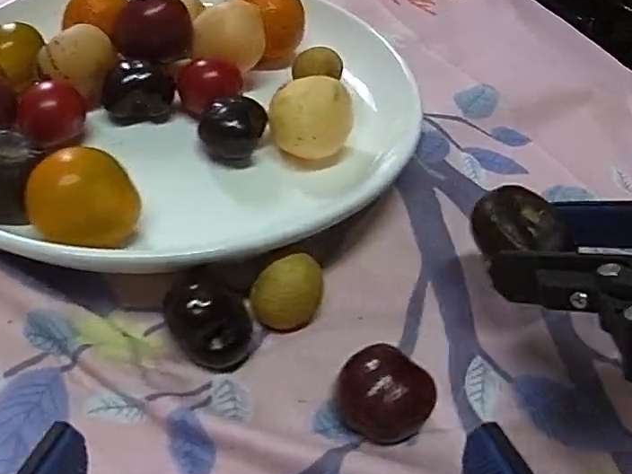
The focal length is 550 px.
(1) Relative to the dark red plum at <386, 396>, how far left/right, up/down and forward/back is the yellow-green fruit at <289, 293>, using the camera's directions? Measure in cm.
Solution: left: 2.9 cm, up: 3.1 cm and forward: 2.4 cm
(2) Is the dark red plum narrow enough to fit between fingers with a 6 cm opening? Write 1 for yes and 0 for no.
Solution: 1
